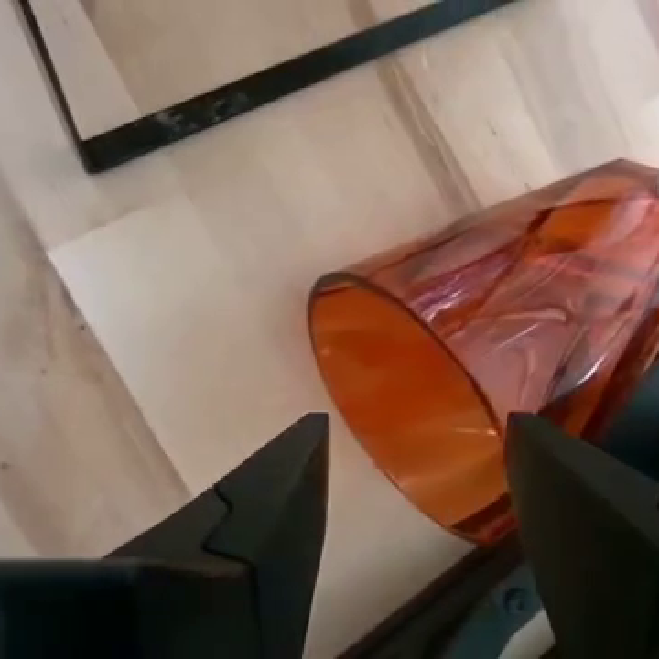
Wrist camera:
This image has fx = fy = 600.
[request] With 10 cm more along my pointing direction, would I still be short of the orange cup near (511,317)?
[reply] No
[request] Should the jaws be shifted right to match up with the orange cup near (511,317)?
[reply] Yes
